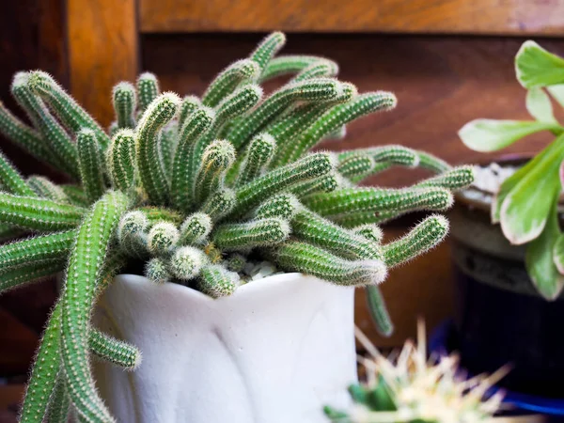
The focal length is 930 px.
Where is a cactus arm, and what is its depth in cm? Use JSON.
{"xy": [377, 200], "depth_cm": 38.4}
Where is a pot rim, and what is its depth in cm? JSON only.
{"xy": [238, 292], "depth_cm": 35.3}
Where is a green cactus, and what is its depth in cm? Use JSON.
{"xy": [329, 264], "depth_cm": 35.6}
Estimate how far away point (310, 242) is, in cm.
37.9
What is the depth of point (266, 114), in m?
0.40
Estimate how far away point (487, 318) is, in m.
0.47
